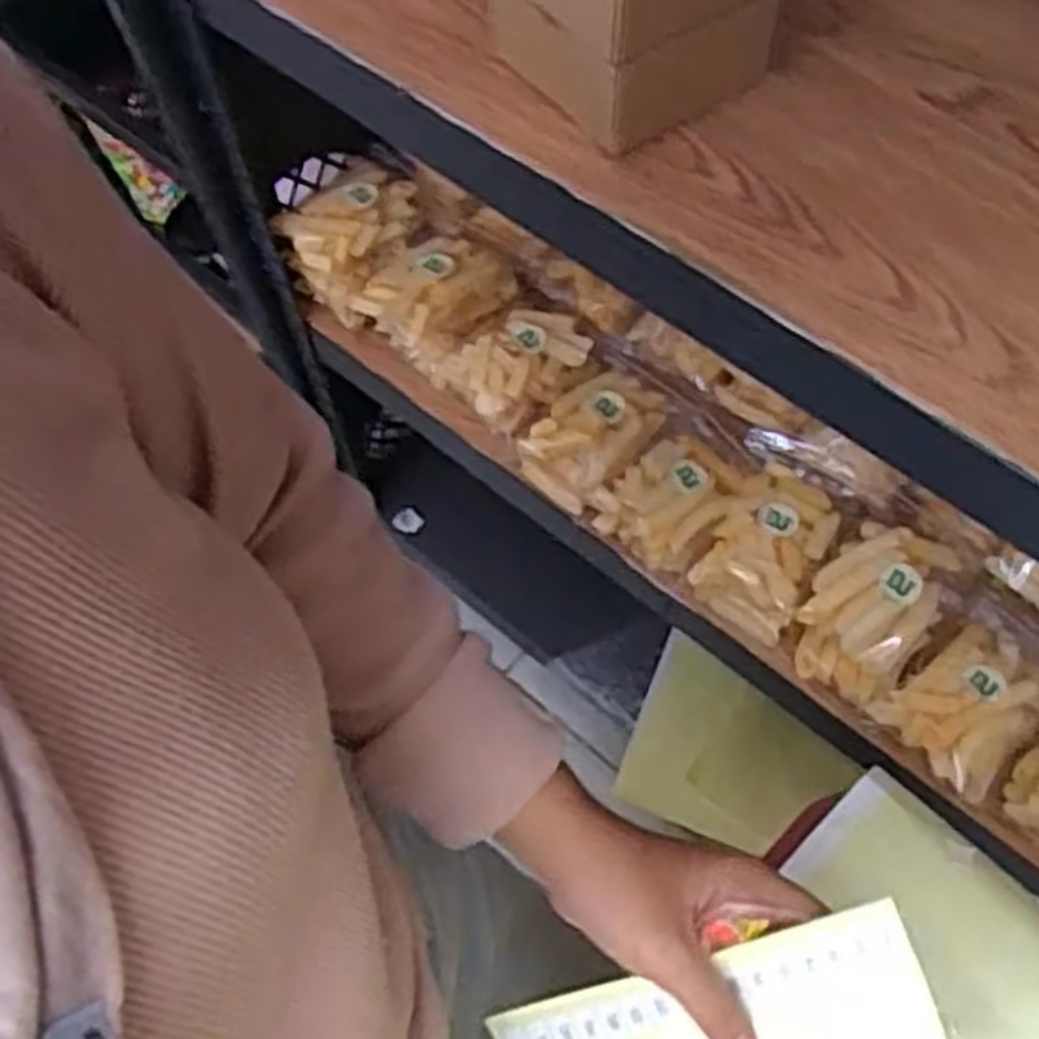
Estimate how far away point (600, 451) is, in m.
0.850
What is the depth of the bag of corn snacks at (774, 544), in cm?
81.9
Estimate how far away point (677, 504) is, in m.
0.815
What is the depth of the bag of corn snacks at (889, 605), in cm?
77.7
